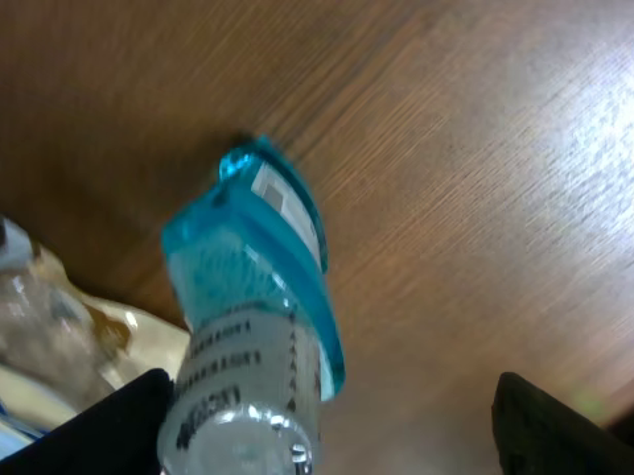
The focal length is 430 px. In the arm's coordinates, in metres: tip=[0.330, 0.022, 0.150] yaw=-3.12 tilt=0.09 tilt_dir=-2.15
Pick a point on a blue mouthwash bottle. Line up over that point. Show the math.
Blue mouthwash bottle: at (243, 239)
Going straight down, the gripper lands at: (327, 336)
Error right in the picture ≈ -0.022 m
Error up in the picture ≈ 0.025 m
Picture right, in the arm's axes = (cos(yaw), sin(yaw)) = (cos(-3.12), sin(-3.12)) = (-1.000, -0.022)
Picture up, in the arm's axes = (-sin(yaw), cos(yaw)) = (0.022, -1.000)
Move = error right · picture right + error up · picture up = -0.022 · (-1.000, -0.022) + 0.025 · (0.022, -1.000) = (0.023, -0.025) m
Target = tip + move = (0.330, 0.022) + (0.023, -0.025) = (0.353, -0.003) m
Distance to move = √(0.023² + (-0.025)²) = 0.034 m
Lined up before moving (within 0.02 m)? 0.034 ≥ 0.02, so no
